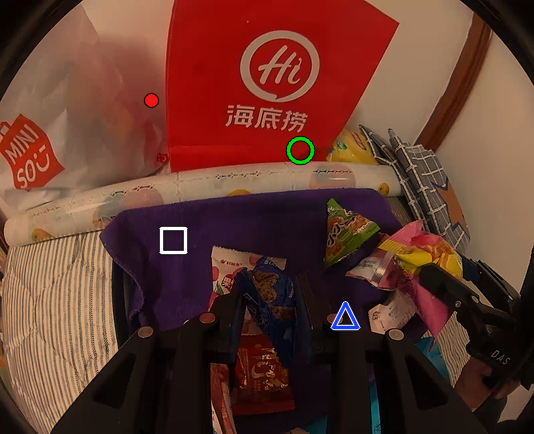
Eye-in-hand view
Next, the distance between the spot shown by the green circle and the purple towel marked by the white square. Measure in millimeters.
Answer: 193 millimeters.
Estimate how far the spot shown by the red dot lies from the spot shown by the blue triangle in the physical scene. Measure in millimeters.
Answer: 371 millimeters.
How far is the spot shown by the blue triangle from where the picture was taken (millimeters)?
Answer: 185 millimeters.
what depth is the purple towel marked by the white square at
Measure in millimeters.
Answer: 184 millimeters.
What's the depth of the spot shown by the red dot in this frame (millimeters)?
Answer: 220 millimeters.
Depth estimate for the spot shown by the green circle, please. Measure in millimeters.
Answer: 262 millimeters.
